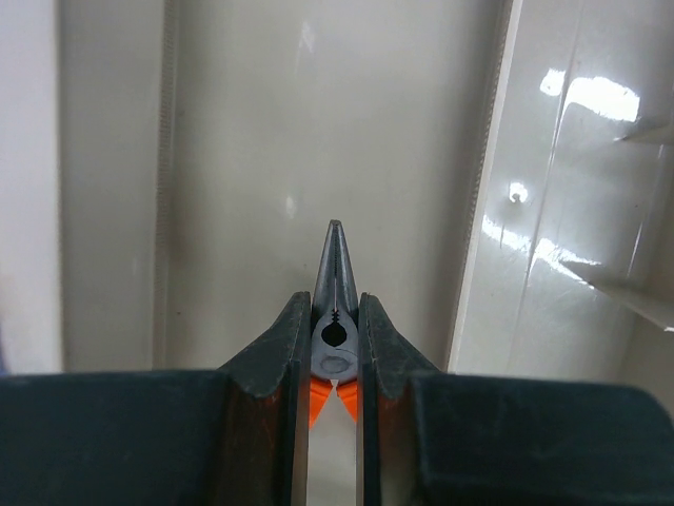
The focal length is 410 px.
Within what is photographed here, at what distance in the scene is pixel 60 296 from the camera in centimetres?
12.1

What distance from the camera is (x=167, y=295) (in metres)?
0.206

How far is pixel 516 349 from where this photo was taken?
12.21 inches

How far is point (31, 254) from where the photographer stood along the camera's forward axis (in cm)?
17.2

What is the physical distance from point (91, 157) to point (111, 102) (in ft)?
0.063

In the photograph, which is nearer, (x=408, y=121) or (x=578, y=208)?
(x=408, y=121)

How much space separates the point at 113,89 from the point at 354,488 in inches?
8.62

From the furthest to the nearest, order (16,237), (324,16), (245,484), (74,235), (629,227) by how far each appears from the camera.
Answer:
(629,227) > (324,16) > (16,237) > (74,235) > (245,484)

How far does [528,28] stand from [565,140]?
79mm

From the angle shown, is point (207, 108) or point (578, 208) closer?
point (207, 108)

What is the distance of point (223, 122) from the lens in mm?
206

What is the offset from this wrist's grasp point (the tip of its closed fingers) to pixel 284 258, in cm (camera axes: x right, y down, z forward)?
(-2.6, -1.5, 7.0)

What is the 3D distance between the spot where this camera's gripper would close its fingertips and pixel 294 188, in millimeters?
83

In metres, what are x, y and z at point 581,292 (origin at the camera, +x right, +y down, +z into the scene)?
(0.175, 0.027, 0.293)

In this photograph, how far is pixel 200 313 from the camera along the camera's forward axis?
0.723 feet

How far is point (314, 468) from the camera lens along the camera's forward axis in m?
0.229

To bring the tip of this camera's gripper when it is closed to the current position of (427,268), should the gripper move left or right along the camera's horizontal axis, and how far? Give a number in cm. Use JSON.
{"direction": "right", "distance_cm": 5.4}

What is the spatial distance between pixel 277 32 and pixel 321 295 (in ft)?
0.471

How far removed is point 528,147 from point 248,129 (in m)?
0.195

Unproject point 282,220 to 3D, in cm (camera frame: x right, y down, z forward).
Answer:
(-2.8, -1.8, 21.5)

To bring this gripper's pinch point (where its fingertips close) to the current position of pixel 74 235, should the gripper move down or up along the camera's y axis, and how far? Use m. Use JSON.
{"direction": "up", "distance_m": 0.023}

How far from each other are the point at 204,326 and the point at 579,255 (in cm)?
25.5

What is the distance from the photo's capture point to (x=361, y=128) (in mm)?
211

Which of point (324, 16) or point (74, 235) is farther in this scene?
point (324, 16)

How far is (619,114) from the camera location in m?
0.270

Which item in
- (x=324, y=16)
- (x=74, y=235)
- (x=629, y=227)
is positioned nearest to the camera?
(x=74, y=235)

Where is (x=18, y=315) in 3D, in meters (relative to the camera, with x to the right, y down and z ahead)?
(-0.140, 0.027, 0.179)
